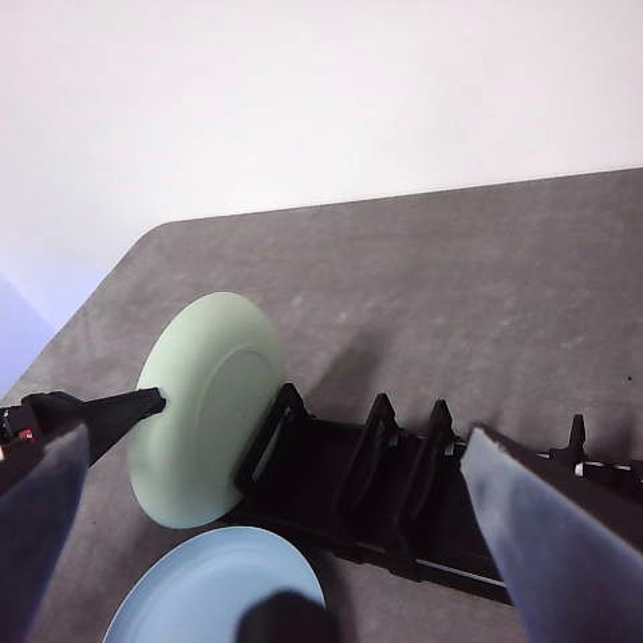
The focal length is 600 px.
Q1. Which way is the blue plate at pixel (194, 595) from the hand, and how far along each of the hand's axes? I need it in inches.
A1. left: 2.8, down: 13.2 and forward: 11.2

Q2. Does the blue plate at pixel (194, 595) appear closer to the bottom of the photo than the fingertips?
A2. yes

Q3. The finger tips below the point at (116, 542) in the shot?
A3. no

